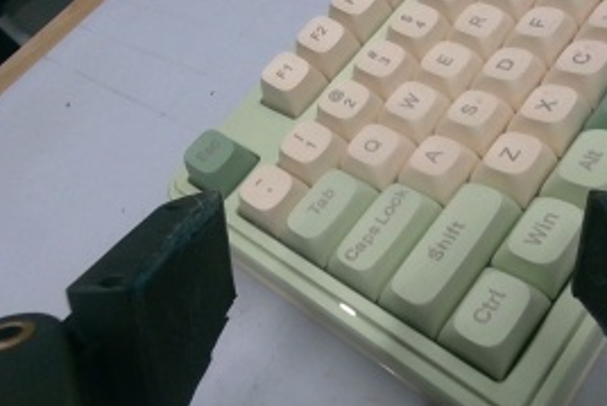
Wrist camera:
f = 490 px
(1) To push the keyboard at (x=463, y=100) off the farther of the photo's left and right edges, which side of it do I poke, right or left?
Solution: right
(2) The Ctrl key at (x=499, y=314) should sit in the middle of the final image. Trimming is not allowed, only adding canvas: which side, left or right?
Solution: right
